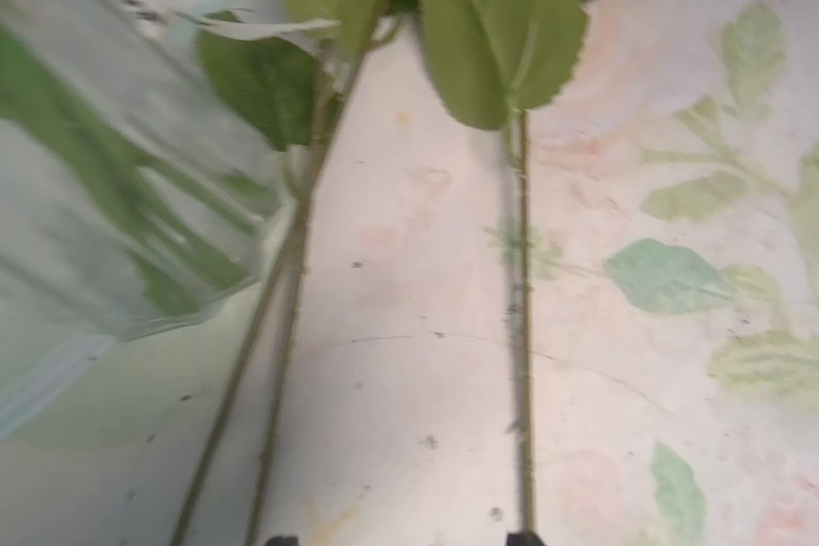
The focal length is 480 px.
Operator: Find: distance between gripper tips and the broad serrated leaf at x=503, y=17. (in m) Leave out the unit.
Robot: 0.17
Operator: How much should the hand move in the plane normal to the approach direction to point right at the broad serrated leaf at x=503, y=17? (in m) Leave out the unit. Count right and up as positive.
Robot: (0.04, 0.09)
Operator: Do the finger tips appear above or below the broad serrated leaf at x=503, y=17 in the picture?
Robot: below
